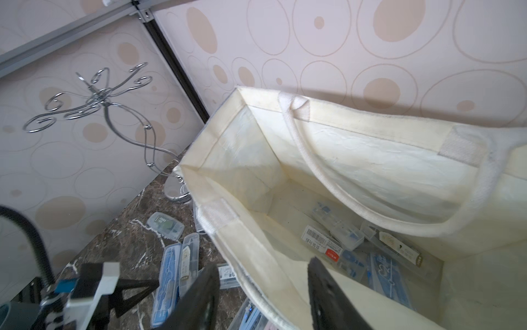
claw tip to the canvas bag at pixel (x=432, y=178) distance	19.8 cm
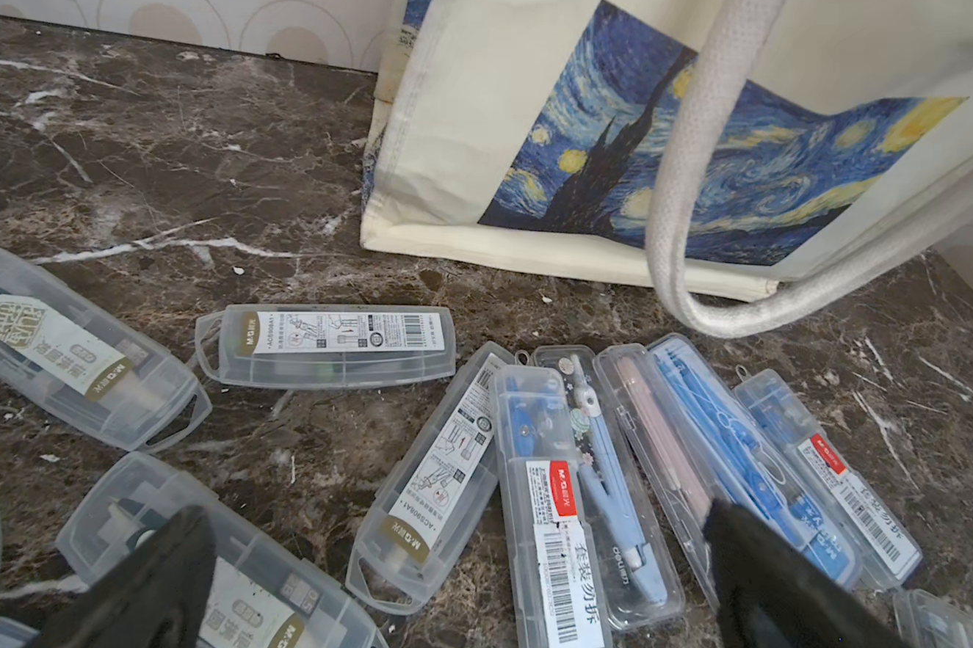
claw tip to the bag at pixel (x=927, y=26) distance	25.1 cm
